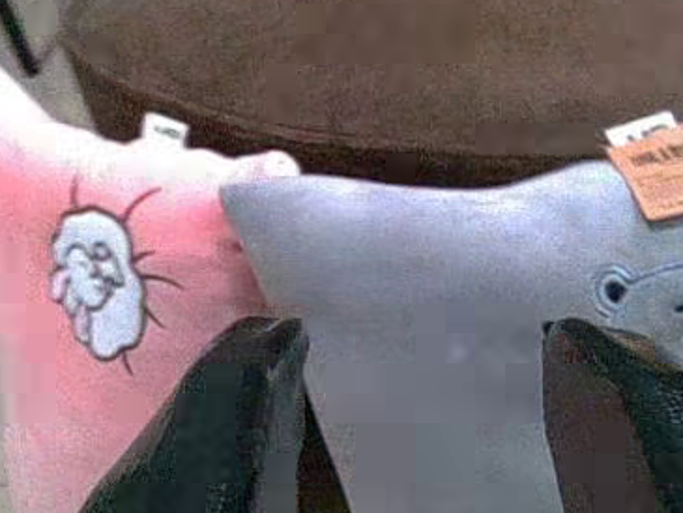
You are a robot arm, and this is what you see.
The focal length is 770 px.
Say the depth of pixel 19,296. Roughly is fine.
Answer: Around 17 inches
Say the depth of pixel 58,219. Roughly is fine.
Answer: Around 16 inches
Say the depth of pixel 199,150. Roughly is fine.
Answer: Around 17 inches
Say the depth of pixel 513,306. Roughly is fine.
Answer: Around 12 inches
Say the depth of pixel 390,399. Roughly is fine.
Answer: Around 13 inches
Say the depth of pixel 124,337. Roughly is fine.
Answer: Around 16 inches
